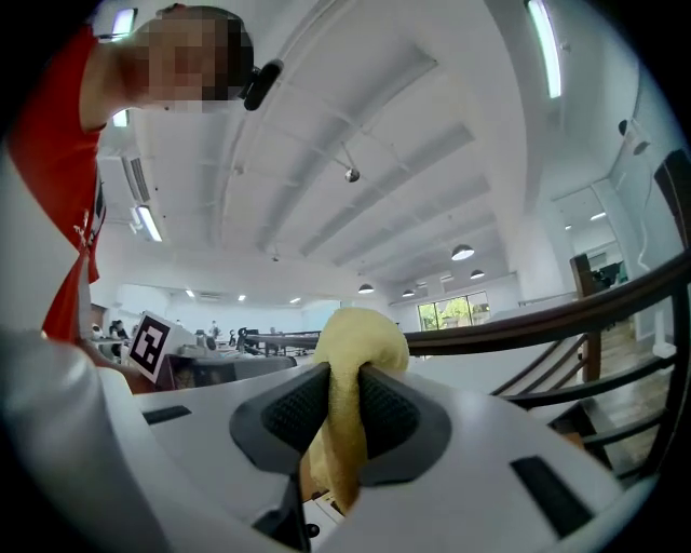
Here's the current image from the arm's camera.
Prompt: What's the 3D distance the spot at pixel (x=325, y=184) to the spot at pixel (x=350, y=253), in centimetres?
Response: 278.8 cm

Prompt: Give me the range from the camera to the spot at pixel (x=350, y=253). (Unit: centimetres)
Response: 547.3 cm

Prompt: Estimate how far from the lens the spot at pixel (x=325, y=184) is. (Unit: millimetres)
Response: 2930 mm

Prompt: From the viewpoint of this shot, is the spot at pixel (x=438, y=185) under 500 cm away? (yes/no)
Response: Yes

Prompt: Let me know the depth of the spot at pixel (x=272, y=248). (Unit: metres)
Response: 4.630 m

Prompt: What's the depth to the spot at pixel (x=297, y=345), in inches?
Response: 43.6 in

